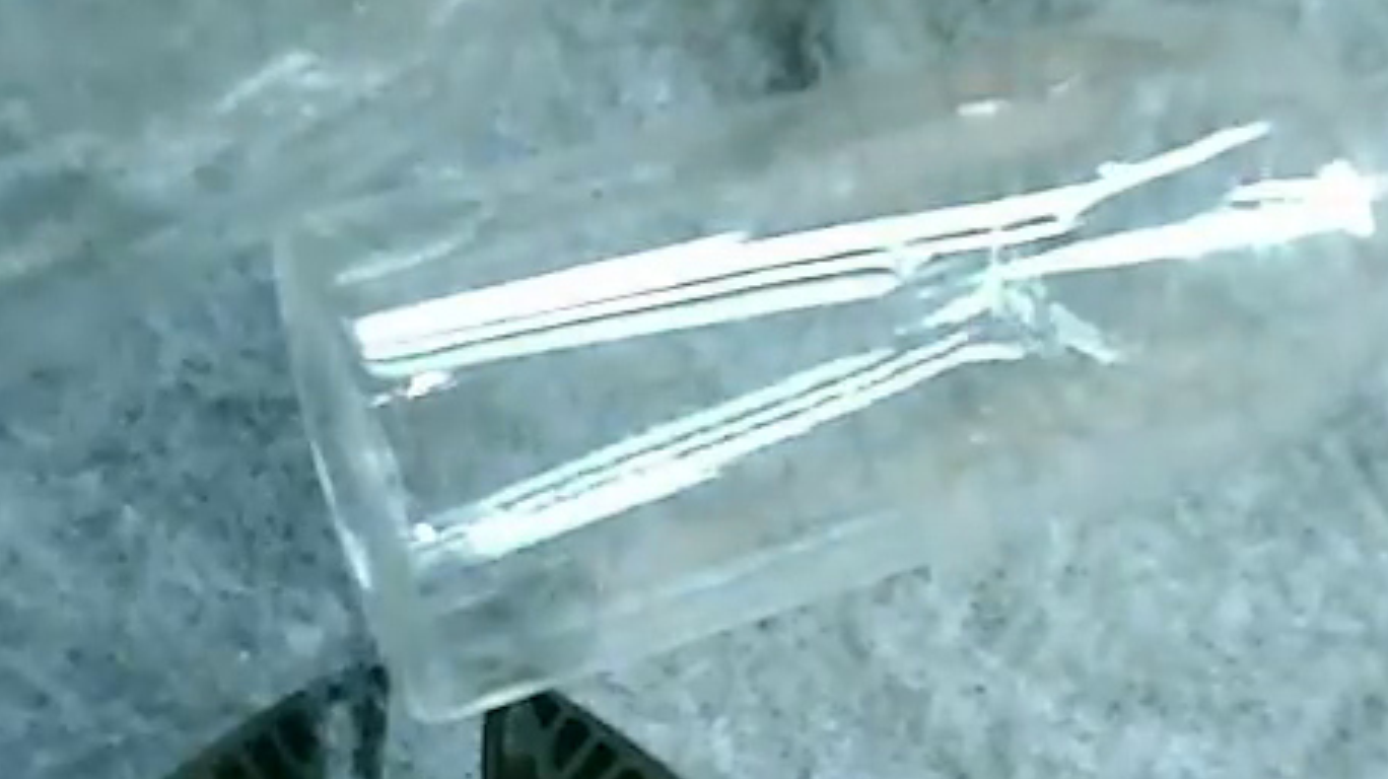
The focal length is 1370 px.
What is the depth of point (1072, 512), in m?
0.14
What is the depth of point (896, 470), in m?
0.14
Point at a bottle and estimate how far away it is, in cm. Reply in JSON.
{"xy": [652, 394], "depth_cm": 12.8}
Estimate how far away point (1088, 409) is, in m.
0.14
